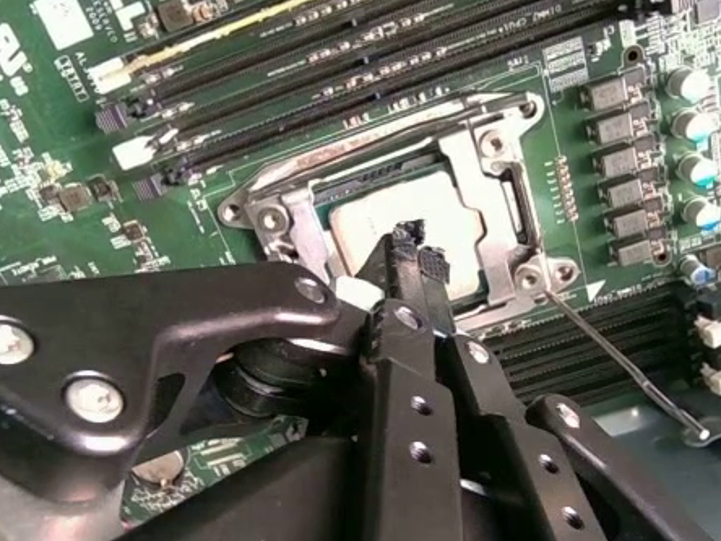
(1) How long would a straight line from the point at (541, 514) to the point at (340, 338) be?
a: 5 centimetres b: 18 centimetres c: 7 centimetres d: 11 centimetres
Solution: a: 5 centimetres
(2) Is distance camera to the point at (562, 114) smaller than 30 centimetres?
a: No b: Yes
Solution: b: Yes
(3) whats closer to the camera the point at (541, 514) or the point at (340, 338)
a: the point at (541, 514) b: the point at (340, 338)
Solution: a: the point at (541, 514)
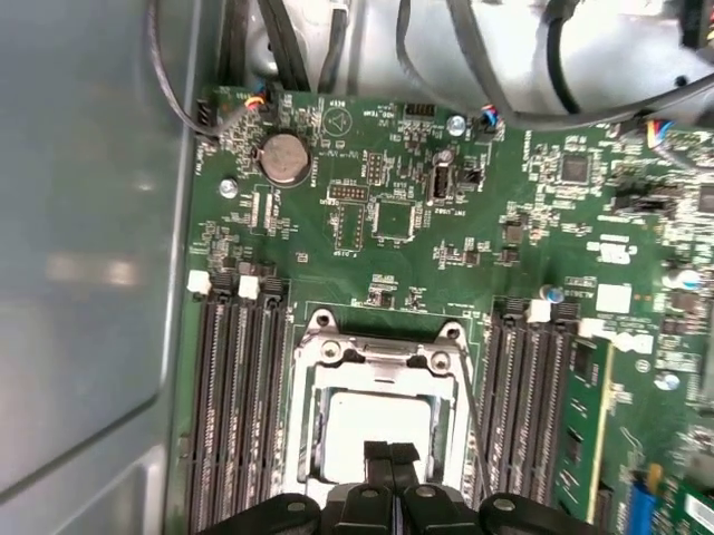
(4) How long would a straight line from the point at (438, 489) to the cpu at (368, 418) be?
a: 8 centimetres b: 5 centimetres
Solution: a: 8 centimetres
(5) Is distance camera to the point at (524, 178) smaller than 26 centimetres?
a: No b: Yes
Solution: b: Yes
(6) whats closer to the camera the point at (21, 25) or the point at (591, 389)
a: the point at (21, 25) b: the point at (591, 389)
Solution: a: the point at (21, 25)
